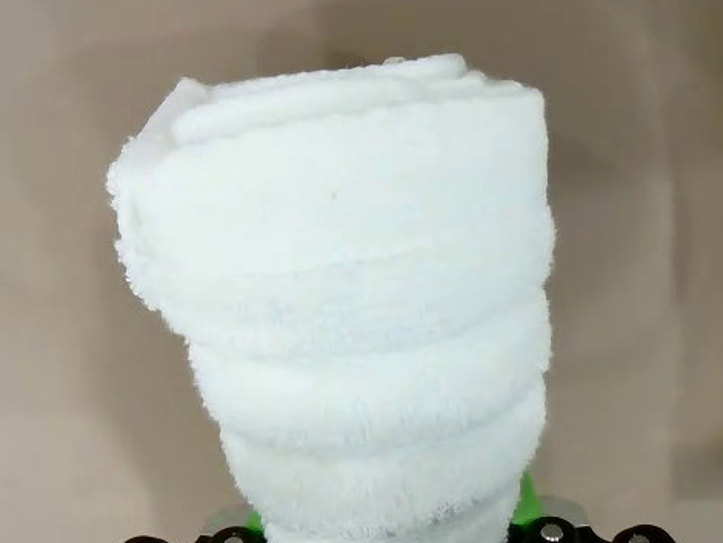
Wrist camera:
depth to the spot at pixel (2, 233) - 6.0in.
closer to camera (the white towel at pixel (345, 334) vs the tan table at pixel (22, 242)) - The white towel.
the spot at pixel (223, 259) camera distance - 2.8in.
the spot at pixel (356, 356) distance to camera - 3.0in.
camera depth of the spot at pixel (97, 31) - 5.4in.
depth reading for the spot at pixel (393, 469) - 3.2in.
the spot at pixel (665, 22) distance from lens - 5.6in.
